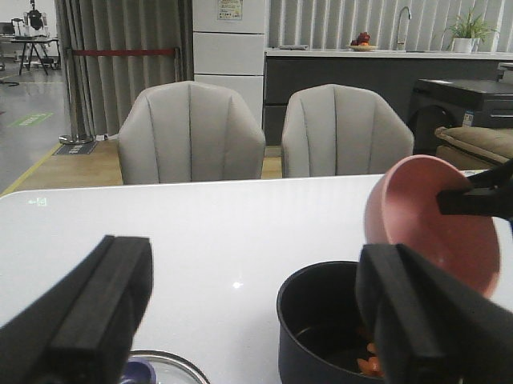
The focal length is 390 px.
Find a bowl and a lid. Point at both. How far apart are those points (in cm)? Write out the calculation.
Bowl: pixel (460, 243), depth ≈ 36.5 cm
Lid: pixel (148, 367), depth ≈ 34.8 cm
Difference in the image plane ≈ 30.2 cm
Depth difference = 36.5 − 34.8 = 1.7 cm
Total distance = √(difference in the image plane² + depth difference²) = √(30.2² + 1.7²) = 30.2 cm
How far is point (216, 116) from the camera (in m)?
1.303
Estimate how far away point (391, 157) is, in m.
1.346
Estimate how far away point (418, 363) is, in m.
0.073
